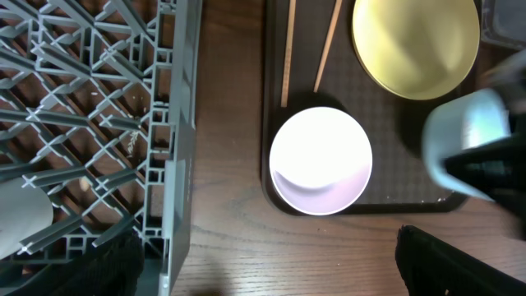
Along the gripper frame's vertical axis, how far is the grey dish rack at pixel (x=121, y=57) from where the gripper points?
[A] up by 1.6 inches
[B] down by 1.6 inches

[A] up by 1.6 inches

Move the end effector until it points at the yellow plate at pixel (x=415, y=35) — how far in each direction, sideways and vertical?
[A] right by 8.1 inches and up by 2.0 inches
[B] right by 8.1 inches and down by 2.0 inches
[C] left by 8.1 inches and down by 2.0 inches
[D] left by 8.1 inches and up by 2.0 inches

[A] right by 8.1 inches and up by 2.0 inches

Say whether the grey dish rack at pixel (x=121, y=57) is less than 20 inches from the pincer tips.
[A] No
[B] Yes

[B] Yes

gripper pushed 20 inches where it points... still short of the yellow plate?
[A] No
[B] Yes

[A] No

